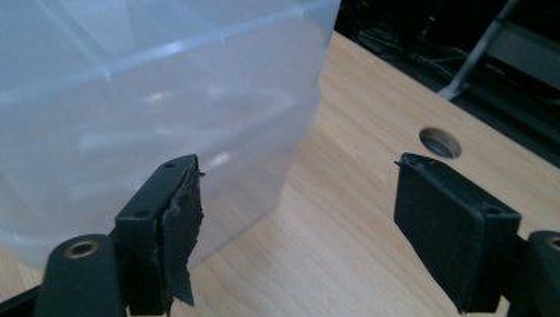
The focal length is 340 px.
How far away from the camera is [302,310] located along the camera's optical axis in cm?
23.8

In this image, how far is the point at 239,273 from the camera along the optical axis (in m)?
0.247

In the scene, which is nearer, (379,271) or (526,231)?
(379,271)

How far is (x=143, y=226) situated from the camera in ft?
0.215

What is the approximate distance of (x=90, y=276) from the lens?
56 millimetres

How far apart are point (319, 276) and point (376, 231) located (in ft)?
0.226

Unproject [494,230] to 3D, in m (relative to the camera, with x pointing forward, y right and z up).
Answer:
(0.067, 0.042, -0.014)

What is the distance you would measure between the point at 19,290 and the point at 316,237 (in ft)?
0.691

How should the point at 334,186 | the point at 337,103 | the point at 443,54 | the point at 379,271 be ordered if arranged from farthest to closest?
1. the point at 443,54
2. the point at 337,103
3. the point at 334,186
4. the point at 379,271

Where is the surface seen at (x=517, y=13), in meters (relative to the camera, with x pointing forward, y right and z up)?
(1.369, 0.967, 0.593)

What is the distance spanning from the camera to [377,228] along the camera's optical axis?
0.962ft

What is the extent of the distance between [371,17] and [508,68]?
0.760m

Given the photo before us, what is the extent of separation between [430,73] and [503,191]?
1.566 m

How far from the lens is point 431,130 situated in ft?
1.313

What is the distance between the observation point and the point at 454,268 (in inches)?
2.95

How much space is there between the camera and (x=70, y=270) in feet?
0.189

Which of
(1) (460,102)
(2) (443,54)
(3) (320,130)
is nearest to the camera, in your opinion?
(3) (320,130)

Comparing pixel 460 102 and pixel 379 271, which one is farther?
pixel 460 102

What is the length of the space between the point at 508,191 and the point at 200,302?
32.2cm

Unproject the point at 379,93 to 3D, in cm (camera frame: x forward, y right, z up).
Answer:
(42.7, 12.6, 8.3)

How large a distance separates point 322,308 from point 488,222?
0.652 ft

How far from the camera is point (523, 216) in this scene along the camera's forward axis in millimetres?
332
